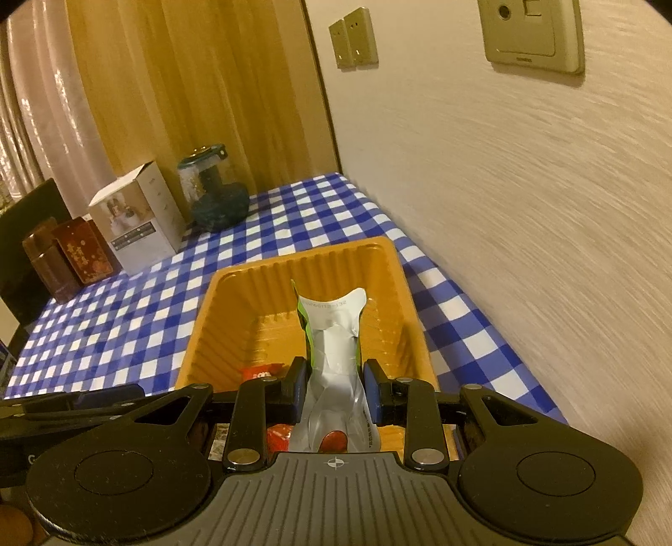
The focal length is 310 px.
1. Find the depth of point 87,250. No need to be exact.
approx. 53 cm
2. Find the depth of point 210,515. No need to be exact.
approx. 4 cm
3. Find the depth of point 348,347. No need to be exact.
approx. 15 cm
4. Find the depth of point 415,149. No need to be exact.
approx. 34 cm
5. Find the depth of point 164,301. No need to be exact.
approx. 46 cm
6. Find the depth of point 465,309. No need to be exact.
approx. 32 cm
